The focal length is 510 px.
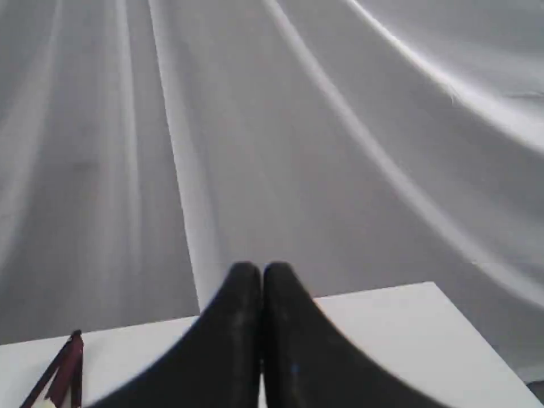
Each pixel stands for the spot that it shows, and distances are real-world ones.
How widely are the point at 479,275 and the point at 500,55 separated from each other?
41.9 cm

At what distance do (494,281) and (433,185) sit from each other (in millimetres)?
239

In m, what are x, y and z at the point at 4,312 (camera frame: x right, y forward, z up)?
(-0.472, 0.893, -0.191)

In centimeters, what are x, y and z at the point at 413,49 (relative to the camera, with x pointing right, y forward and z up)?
(25.2, 90.6, 27.6)

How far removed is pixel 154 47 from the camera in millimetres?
810

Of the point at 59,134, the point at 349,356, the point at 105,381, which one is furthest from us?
the point at 59,134

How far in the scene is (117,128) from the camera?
84.5 centimetres

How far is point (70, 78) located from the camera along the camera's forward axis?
31.85 inches

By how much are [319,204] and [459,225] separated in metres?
0.283

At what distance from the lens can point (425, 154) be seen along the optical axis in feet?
3.103

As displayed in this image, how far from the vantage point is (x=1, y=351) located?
2.082ft

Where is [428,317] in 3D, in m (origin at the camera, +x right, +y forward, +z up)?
(0.189, 0.627, -0.137)

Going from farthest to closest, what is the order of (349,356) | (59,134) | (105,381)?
(59,134) → (105,381) → (349,356)

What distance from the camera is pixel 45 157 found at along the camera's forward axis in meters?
0.835

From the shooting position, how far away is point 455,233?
0.998m

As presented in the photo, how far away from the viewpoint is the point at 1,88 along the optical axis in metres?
0.796

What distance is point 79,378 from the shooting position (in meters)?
0.569

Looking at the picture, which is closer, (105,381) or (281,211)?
(105,381)

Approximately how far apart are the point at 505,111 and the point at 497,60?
3.73 inches

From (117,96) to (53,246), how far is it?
0.284 metres

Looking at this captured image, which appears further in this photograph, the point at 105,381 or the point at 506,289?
the point at 506,289

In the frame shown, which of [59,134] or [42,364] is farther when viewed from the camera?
[59,134]

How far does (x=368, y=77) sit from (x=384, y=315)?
0.446 metres
